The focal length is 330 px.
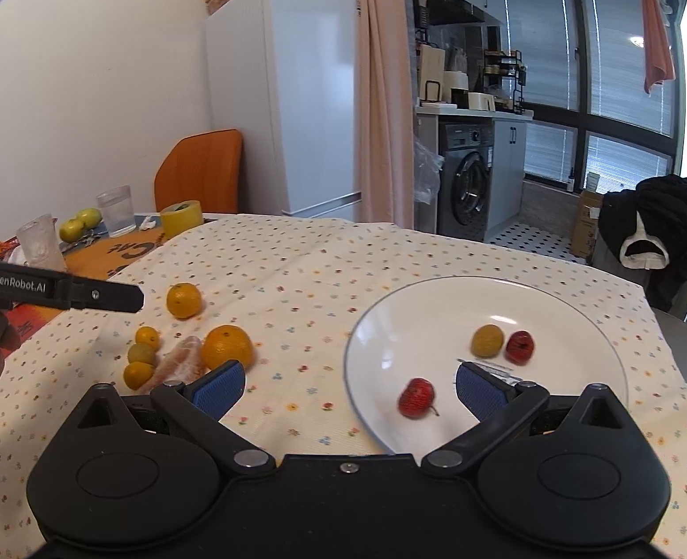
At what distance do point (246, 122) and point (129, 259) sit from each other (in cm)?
75.1

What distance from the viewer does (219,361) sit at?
9.43 inches

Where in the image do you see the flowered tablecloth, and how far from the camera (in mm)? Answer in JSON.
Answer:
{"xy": [304, 275], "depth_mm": 386}

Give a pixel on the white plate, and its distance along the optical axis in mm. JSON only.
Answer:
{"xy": [486, 302], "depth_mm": 277}

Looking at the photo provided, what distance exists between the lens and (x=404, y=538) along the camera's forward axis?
37 millimetres

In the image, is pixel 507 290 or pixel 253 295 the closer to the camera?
pixel 507 290

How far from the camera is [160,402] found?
0.236 ft

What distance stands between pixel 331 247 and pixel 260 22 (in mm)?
879

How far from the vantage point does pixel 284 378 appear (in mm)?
249

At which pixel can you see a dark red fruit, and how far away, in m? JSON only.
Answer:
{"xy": [520, 346], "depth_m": 0.226}

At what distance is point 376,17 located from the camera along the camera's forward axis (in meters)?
0.93

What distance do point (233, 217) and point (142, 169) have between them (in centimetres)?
88.0

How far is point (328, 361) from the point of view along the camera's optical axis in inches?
10.35

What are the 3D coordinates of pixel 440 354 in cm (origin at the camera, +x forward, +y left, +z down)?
(25.2, -7.8, 6.0)

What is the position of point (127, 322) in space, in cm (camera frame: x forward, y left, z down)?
(31.5, 24.5, 4.8)

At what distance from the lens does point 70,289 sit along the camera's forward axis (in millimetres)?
141

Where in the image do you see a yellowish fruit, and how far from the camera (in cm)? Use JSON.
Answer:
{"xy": [486, 341], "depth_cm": 23.7}

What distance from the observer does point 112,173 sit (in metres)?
1.03

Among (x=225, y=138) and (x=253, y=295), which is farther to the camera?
(x=225, y=138)

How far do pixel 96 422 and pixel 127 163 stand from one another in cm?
138.6
